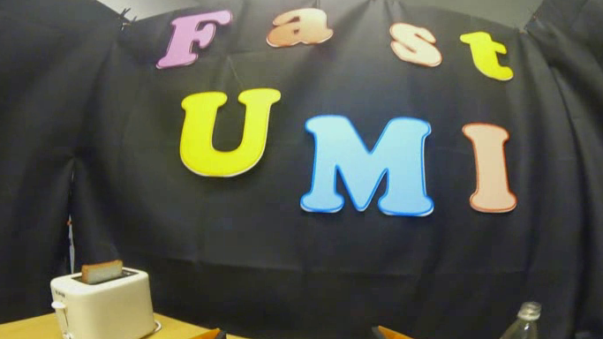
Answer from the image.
So how far away from us is the spot at pixel (268, 221) in this picture? (Unit: cm) Answer: 69.9 centimetres
Depth to the spot at pixel (307, 145), please. (Unit: cm) Answer: 73.7 centimetres
Is the gap between the camera and the spot at pixel (434, 54) smaller than 200 centimetres? Answer: Yes
I'm wondering how far the spot at pixel (307, 145) is from the spot at pixel (482, 250). (Unit: cm) Answer: 55.1 centimetres
What's the z-distance of the spot at pixel (324, 92) from the camera? (Unit: cm) Answer: 76.9 centimetres
